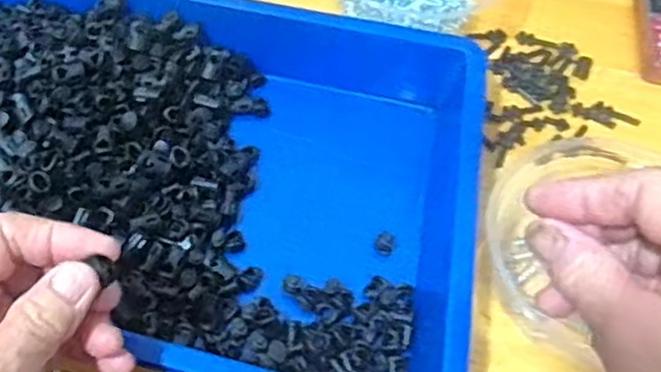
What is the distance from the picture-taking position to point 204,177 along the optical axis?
409 mm

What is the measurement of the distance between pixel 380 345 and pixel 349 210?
0.319 feet

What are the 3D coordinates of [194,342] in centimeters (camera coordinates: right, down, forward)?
(-7.5, 8.6, 36.3)

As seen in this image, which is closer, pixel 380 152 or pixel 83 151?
pixel 83 151

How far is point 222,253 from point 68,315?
0.150m

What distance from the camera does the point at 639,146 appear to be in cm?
49.8

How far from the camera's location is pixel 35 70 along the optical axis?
0.388 metres

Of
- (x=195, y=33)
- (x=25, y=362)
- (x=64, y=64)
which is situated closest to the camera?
(x=25, y=362)

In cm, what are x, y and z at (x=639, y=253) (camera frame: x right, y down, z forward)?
(12.3, 2.7, 30.9)

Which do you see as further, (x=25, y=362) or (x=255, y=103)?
(x=255, y=103)

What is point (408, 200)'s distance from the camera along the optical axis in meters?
0.453

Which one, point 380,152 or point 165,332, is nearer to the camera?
point 165,332

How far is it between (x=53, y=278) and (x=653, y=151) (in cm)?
40.2

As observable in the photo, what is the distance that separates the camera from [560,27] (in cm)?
55.3

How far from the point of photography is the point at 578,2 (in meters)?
0.568

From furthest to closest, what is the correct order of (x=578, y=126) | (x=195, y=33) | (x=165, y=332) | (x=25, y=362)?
1. (x=578, y=126)
2. (x=195, y=33)
3. (x=165, y=332)
4. (x=25, y=362)

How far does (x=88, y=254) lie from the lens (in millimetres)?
268

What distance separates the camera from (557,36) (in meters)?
0.547

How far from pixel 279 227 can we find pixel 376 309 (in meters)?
0.082

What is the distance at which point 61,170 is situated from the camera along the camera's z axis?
1.195 ft

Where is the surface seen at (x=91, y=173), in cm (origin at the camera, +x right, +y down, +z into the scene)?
(-14.0, -0.7, 37.5)

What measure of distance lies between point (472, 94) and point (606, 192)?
0.156 meters

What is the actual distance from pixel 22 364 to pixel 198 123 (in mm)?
223
